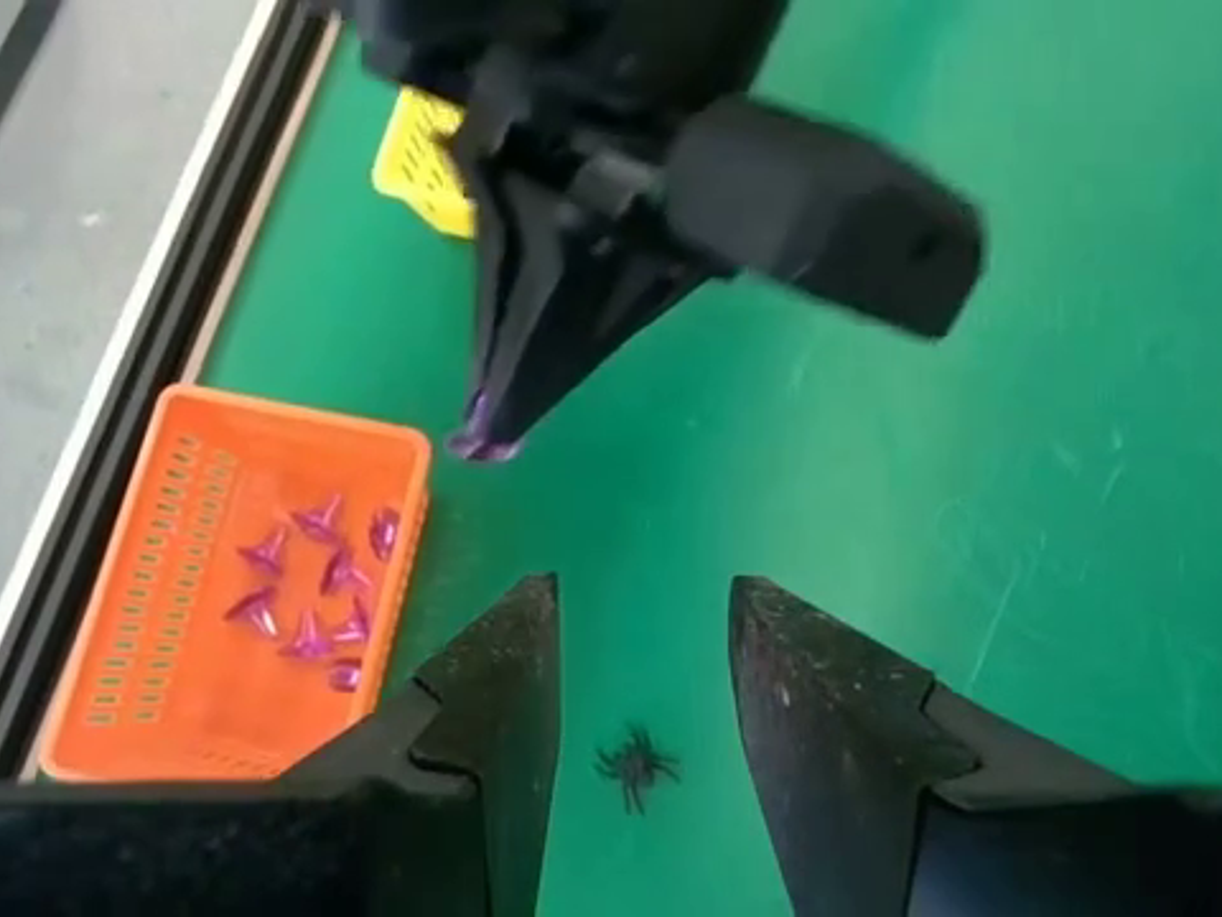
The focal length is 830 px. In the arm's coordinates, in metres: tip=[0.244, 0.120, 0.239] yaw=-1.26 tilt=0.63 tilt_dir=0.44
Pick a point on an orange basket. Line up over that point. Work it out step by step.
Orange basket: pixel (204, 691)
Going straight down, the gripper lands at: (655, 669)
Gap right in the picture ≈ -0.192 m
Gap up in the picture ≈ -0.009 m
Picture right, in the arm's axes = (cos(yaw), sin(yaw)) = (cos(-1.26), sin(-1.26)) = (0.306, -0.952)
Picture up, in the arm's axes = (-sin(yaw), cos(yaw)) = (0.952, 0.306)
Move = gap right × picture right + gap up × picture up = -0.192 × (0.306, -0.952) + (-0.009) × (0.952, 0.306) = (-0.067, 0.180) m
New position = tip + move = (0.244, 0.120) + (-0.067, 0.180) = (0.177, 0.300) m
Distance to move = √((-0.067)² + 0.180²) = 0.192 m
Lined up already (within 0.02 m)? 0.192 ≥ 0.02, so no
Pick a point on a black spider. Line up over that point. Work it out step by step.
Black spider: pixel (635, 765)
Going straight down, the gripper lands at: (655, 669)
Gap right in the picture ≈ -0.010 m
Gap up in the picture ≈ -0.038 m
Picture right, in the arm's axes = (cos(yaw), sin(yaw)) = (cos(-1.26), sin(-1.26)) = (0.306, -0.952)
Picture up, in the arm's axes = (-sin(yaw), cos(yaw)) = (0.952, 0.306)
Move = gap right × picture right + gap up × picture up = -0.010 × (0.306, -0.952) + (-0.038) × (0.952, 0.306) = (-0.039, -0.002) m
New position = tip + move = (0.244, 0.120) + (-0.039, -0.002) = (0.205, 0.118) m
Distance to move = √((-0.039)² + (-0.002)²) = 0.039 m
Lined up already (within 0.02 m)? 0.039 ≥ 0.02, so no
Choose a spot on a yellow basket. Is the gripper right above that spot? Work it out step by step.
Yellow basket: pixel (416, 174)
Going straight down, the gripper lands at: (655, 669)
Gap right in the picture ≈ -0.100 m
Gap up in the picture ≈ 0.214 m
Picture right, in the arm's axes = (cos(yaw), sin(yaw)) = (cos(-1.26), sin(-1.26)) = (0.306, -0.952)
Picture up, in the arm's axes = (-sin(yaw), cos(yaw)) = (0.952, 0.306)
Move = gap right × picture right + gap up × picture up = -0.100 × (0.306, -0.952) + 0.214 × (0.952, 0.306) = (0.173, 0.161) m
New position = tip + move = (0.244, 0.120) + (0.173, 0.161) = (0.417, 0.281) m
Distance to move = √(0.173² + 0.161²) = 0.236 m
Lined up (within 0.02 m)? 0.236 ≥ 0.02, so no
